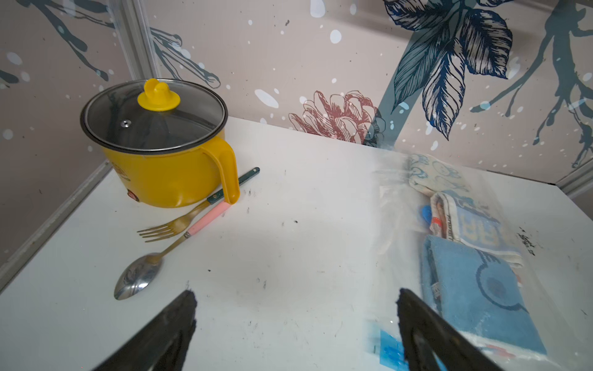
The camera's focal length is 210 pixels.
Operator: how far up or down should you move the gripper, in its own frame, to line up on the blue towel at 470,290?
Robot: down: 7.4 inches
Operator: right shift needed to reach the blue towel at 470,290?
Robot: yes
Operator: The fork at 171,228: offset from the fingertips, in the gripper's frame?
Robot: left: 7.2 inches / down: 4.3 inches / forward: 7.2 inches
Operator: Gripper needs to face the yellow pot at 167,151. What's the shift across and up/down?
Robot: left: 5.9 inches / up: 0.3 inches
